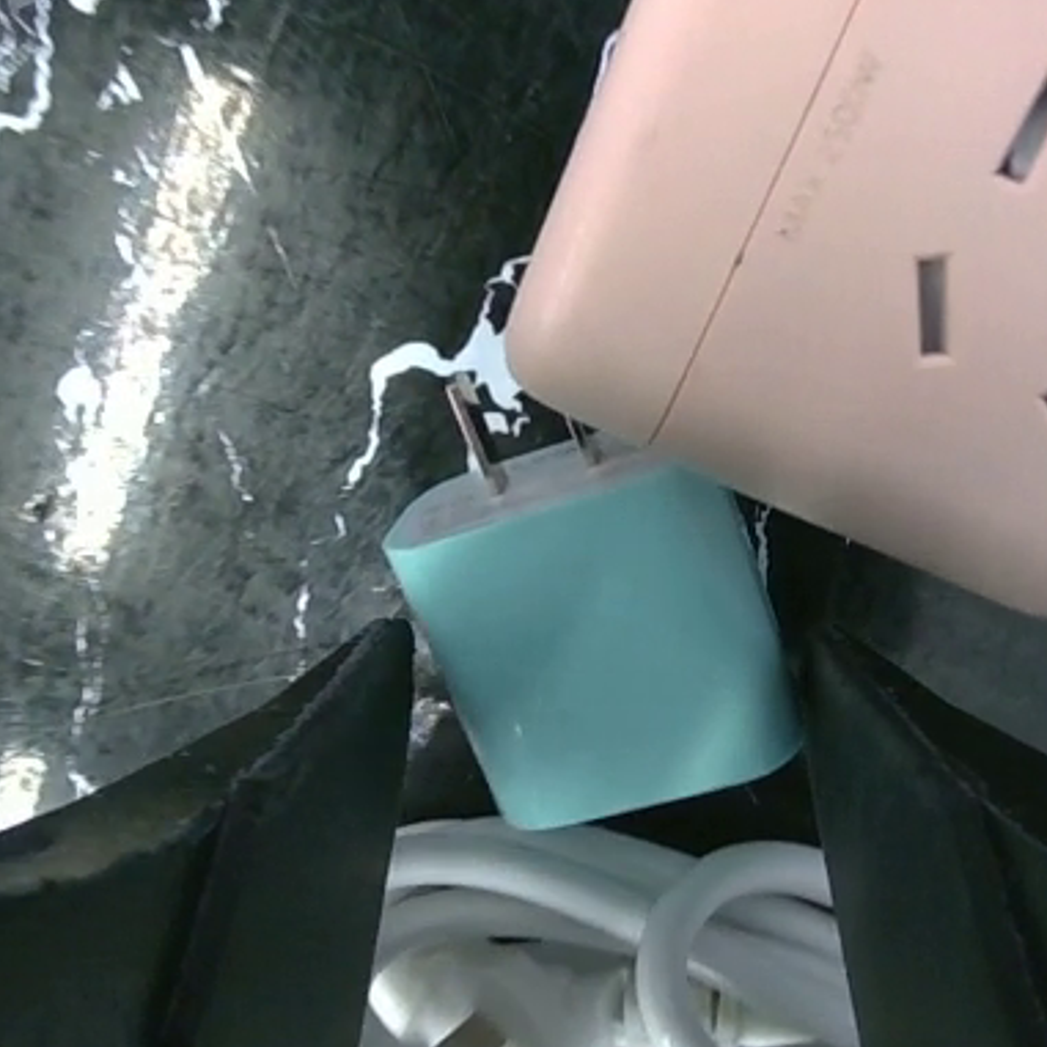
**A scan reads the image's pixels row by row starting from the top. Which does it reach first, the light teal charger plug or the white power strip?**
The light teal charger plug.

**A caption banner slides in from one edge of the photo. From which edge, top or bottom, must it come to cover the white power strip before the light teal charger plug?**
Bottom.

